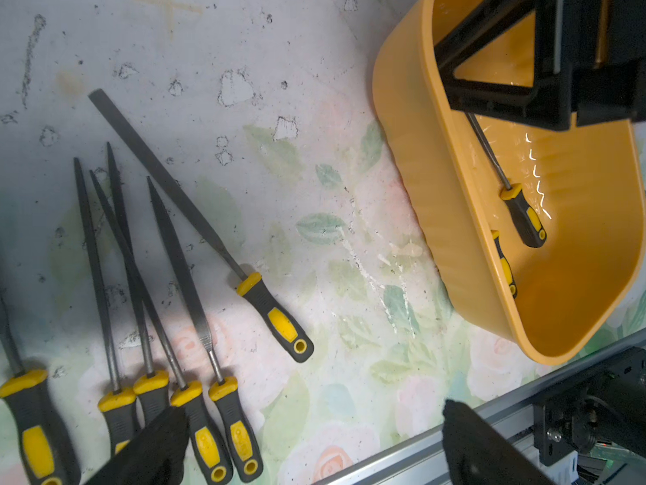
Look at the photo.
[request] How far does the arm still need to advance before the fingertips are even with the black-and-yellow handle at x=47, y=453 in cm? Just the number.
[reply] 1.7
[request] How far left or right of the fingertips is the black-and-yellow handle at x=47, y=453 in cm? Just the number. Count right as positive.
[reply] -12.6
[request] In the hand cam, gripper up or down to aim squarely at the black-and-yellow handle at x=47, y=453?
[reply] down
